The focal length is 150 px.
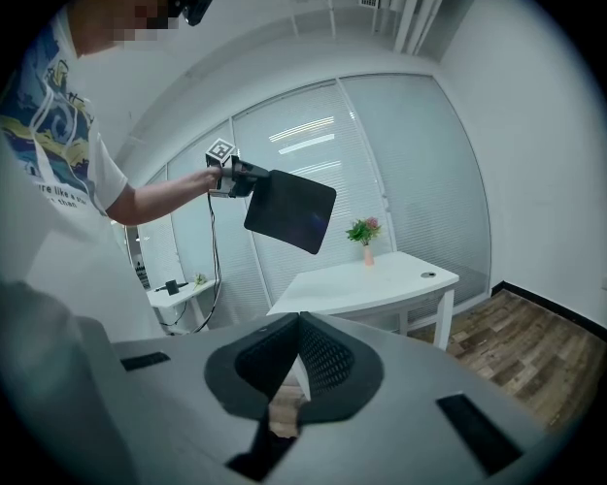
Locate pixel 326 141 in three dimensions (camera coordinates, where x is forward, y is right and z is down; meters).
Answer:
(1.060, 0.192, -0.835)

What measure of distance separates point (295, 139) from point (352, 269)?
1146mm

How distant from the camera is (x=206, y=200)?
133.2 centimetres

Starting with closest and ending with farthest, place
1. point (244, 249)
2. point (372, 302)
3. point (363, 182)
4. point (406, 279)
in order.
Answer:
1. point (372, 302)
2. point (406, 279)
3. point (363, 182)
4. point (244, 249)

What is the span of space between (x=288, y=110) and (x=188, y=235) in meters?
1.68

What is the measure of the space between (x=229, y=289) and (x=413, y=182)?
76.03 inches

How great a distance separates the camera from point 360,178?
1.04 m

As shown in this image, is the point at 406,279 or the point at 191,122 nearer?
the point at 406,279

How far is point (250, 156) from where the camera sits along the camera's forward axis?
120.0 cm

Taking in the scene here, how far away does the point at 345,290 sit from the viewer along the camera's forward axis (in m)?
0.66

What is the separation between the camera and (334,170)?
107.6cm

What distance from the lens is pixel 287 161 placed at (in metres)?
1.14

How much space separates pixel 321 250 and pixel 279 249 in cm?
35.9

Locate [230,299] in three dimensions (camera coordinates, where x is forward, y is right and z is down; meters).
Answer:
(1.404, -0.767, 0.601)

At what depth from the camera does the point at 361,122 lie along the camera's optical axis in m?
0.97

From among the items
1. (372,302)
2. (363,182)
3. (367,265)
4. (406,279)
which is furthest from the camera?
(363,182)

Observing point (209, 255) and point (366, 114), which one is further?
point (209, 255)

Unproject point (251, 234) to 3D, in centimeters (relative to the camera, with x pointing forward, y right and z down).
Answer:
(125.5, -46.3, -7.3)

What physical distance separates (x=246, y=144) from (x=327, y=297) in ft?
4.82

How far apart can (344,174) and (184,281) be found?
212.9 cm

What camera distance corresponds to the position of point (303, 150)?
1105 mm

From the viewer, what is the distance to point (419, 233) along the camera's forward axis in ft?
3.21

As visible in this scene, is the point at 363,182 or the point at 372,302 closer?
the point at 372,302
